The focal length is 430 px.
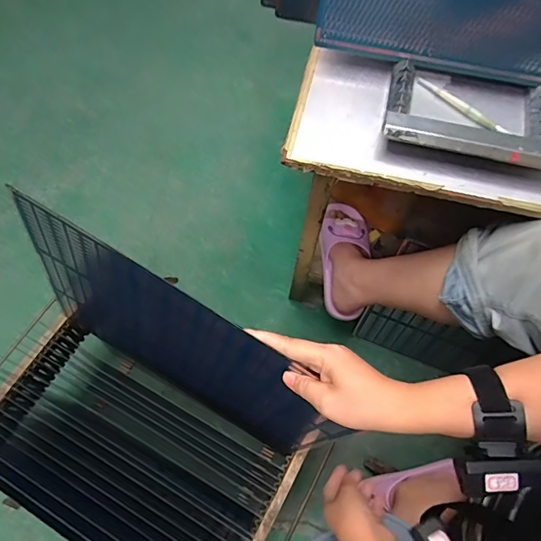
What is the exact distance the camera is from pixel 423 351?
94.1 cm

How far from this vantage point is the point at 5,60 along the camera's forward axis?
1373 millimetres

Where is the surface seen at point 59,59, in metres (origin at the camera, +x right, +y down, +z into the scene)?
(-0.671, -0.669, 1.387)

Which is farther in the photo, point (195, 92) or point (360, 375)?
point (195, 92)

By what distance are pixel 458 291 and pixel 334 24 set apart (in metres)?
0.368

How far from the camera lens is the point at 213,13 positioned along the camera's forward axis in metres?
1.440

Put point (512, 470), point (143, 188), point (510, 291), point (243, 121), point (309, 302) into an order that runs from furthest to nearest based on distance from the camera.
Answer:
point (243, 121) > point (143, 188) > point (309, 302) > point (510, 291) > point (512, 470)

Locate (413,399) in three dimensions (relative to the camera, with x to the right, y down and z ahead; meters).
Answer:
(0.119, 0.107, 0.358)

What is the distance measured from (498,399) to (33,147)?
1283mm

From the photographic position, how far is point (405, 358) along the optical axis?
0.960 meters

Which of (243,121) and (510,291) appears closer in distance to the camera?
(510,291)

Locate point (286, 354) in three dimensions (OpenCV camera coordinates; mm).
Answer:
(14, 78, 395)

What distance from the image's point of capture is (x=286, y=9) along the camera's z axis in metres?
0.589

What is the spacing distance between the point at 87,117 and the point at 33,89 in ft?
0.741

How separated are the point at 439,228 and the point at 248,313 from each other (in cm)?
45.4

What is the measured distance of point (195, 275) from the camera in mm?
1043

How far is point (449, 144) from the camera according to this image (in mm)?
503

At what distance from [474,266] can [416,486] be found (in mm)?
383

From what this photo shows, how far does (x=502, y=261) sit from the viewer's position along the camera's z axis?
52.1 cm

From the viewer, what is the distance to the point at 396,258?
0.706 meters

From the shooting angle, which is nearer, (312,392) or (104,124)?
(312,392)

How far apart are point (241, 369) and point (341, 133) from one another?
1.147ft

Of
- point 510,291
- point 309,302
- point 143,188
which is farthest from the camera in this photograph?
point 143,188
